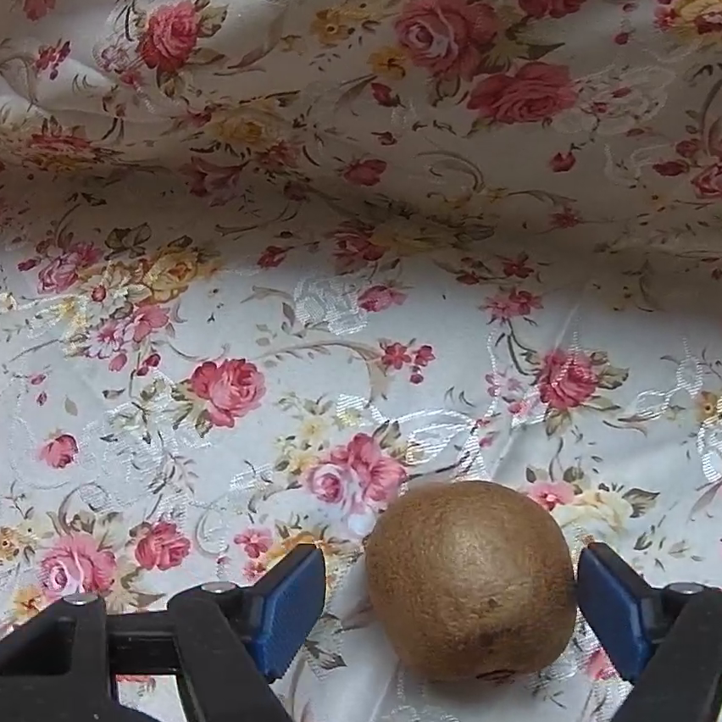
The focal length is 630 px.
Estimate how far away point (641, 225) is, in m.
0.20
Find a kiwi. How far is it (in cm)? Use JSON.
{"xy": [471, 580], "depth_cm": 14.2}
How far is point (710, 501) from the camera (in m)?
0.20
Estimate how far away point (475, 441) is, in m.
0.20
